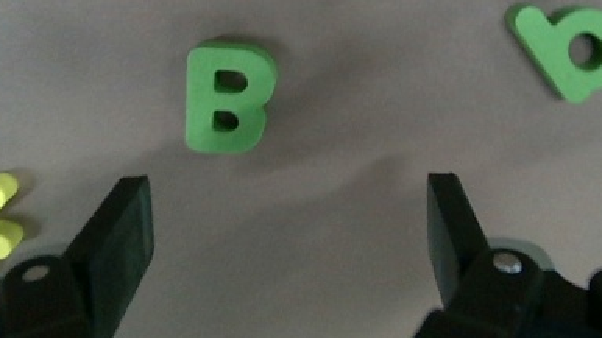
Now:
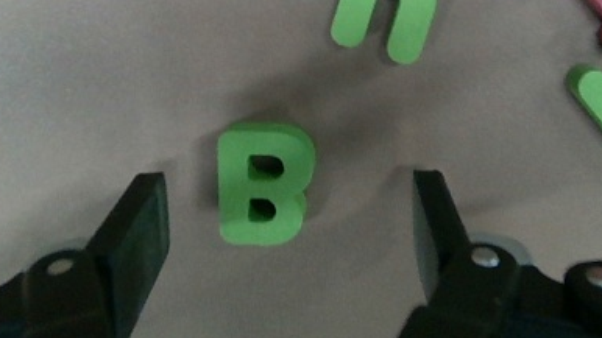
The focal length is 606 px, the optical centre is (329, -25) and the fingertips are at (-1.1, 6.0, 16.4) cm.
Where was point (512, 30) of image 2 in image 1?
out of view
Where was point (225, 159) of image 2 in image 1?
[193, 74]
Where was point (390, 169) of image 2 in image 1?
[344, 89]
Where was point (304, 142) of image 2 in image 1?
[267, 60]
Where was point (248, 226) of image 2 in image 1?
[212, 136]
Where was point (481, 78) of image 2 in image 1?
[430, 10]
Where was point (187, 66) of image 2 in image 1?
out of view
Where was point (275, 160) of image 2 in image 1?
[239, 75]
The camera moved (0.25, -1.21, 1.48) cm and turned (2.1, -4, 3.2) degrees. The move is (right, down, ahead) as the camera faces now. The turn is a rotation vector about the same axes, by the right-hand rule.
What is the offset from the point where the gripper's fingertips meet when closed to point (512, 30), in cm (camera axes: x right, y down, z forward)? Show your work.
In image 1: out of view, so can't triangulate
Depth by eye ≈ 15.4 cm
Right of the camera = (x - centre x) × depth / focal length = (512 - 329) × 15.4 / 606 = 4.7 cm
Down from the camera = (y - centre y) × depth / focal length = (30 - (-25)) × 15.4 / 606 = 1.4 cm
Offset = (right, down, depth) - fingertips = (4.7, 1.4, 15.4) - (-1.1, 6.0, 16.4) = (5.8, -4.6, -1.0) cm
Between the fingers? no
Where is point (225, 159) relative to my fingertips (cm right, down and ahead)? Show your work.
In image 1: (193, 74)
Lens distortion: small
Corrected for the turn = (193, 74) rotated by (-2.1, 4, -3.2) degrees = (242, 102)
Disparity in y = 102 - 159 = -57 px
Pixels from centre = 102 - (-25) = 127 px
Depth = (focal length × move down - pixels from centre × move ahead) / disparity = (606 × (-1.21) - 127 × 1.48) / (-57) = (-733.26 - 187.96) / (-57) = -921.22 / (-57) = 16.2 cm
Right of the camera = (x - centre x) × depth / focal length = (225 - 329) × 16.2 / 606 = -2.8 cm
Down from the camera = (y - centre y) × depth / focal length = (159 - (-25)) × 16.2 / 606 = 4.9 cm
Offset = (right, down, depth) - fingertips = (-2.8, 4.9, 16.2) - (-1.1, 6.0, 16.4) = (-1.7, -1.1, -0.2) cm
Between the fingers? maybe
